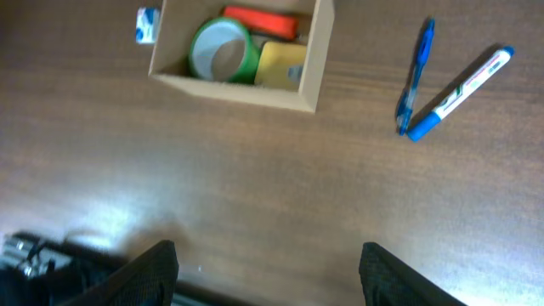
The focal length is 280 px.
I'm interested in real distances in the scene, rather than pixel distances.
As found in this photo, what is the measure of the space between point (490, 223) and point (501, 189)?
0.132 ft

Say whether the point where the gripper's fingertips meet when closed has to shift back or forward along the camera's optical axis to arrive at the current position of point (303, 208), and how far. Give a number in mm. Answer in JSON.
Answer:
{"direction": "forward", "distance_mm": 275}

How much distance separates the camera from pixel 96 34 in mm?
497

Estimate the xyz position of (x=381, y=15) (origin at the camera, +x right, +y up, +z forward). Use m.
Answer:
(0.144, 0.176, 0.353)

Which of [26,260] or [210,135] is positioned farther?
[26,260]

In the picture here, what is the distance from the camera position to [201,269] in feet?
1.348

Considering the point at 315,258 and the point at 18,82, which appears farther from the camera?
the point at 18,82

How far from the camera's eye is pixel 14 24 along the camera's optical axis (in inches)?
22.20

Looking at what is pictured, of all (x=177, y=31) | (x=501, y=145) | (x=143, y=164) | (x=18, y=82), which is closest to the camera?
(x=501, y=145)

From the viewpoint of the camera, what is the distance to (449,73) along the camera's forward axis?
1.072 ft

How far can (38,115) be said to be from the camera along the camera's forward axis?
53.0cm

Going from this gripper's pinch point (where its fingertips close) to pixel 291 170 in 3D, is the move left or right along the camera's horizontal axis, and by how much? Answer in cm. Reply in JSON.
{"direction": "right", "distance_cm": 3.1}

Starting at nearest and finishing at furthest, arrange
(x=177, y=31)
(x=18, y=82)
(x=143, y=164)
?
(x=177, y=31) → (x=143, y=164) → (x=18, y=82)

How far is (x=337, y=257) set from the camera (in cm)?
35.4

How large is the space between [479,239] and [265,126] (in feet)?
0.955

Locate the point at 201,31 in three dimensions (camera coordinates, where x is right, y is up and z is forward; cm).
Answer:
(-9.2, 16.1, 36.8)

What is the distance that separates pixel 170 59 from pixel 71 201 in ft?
1.113

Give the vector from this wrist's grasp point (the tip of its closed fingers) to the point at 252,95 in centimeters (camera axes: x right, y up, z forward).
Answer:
(-2.0, 10.3, 23.8)

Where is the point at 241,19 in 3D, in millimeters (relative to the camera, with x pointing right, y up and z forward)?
(-37, 178, 369)

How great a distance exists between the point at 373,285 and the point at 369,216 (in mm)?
282

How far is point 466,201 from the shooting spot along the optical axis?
12.41 inches

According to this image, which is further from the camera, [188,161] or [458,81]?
[188,161]

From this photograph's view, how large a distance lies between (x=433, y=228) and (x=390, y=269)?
1.001 ft

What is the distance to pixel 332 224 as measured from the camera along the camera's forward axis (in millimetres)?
358

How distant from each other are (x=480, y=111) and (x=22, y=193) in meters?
0.768

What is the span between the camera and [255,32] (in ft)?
1.286

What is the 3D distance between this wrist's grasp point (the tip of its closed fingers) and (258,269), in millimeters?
317
